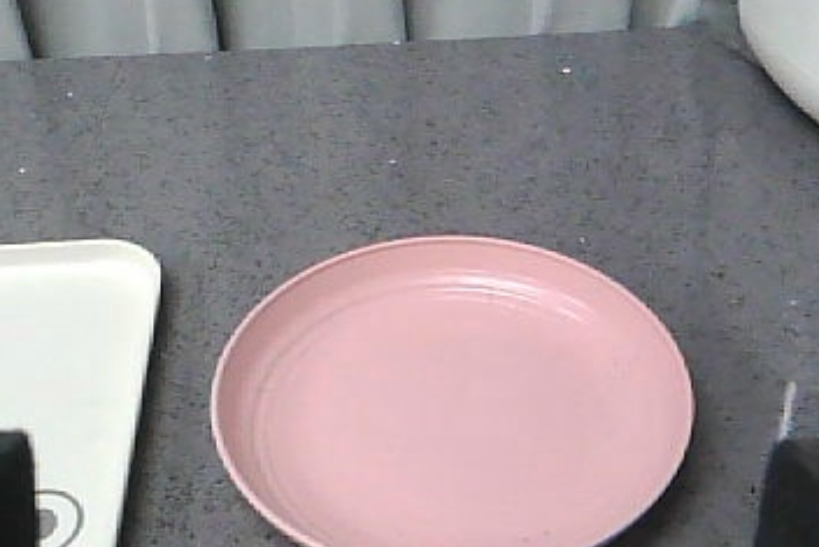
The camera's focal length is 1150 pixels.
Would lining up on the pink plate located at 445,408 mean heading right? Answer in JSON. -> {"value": true}
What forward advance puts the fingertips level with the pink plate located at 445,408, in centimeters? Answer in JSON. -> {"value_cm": 33.7}
